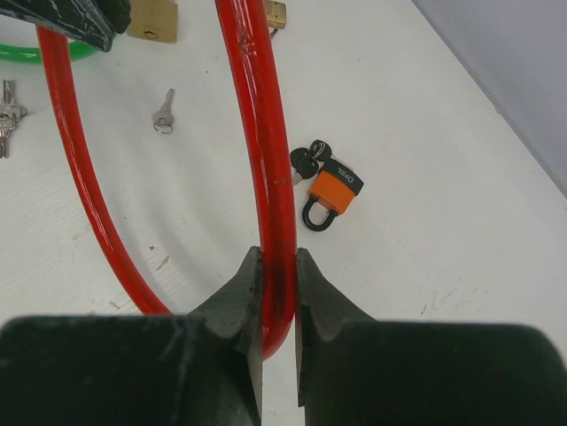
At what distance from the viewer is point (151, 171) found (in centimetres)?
31.7

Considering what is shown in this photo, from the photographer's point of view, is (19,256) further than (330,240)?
No

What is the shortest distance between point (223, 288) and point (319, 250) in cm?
25.0

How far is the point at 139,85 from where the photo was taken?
335 mm

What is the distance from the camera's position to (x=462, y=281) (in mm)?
381

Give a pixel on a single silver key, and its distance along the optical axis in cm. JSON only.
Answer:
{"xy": [163, 112], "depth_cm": 33.2}

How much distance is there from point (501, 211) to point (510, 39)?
21.9cm

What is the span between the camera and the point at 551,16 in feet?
1.286

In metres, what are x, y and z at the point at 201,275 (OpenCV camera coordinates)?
(-0.074, 0.053, 0.306)

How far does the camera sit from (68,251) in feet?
0.923

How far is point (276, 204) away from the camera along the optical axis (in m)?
0.114

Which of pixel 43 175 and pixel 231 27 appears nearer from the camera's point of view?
pixel 231 27

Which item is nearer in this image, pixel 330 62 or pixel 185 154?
pixel 185 154

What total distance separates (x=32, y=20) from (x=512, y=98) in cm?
53.6

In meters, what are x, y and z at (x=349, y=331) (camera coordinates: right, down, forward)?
(0.008, 0.014, 0.041)

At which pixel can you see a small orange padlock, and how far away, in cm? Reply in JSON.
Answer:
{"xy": [330, 189], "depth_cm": 34.2}

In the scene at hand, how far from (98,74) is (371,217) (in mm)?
307

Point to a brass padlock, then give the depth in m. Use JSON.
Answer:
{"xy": [152, 19], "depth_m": 0.340}

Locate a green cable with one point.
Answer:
(80,51)

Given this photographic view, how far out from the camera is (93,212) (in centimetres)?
20.5

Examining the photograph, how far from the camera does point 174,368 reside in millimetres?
34
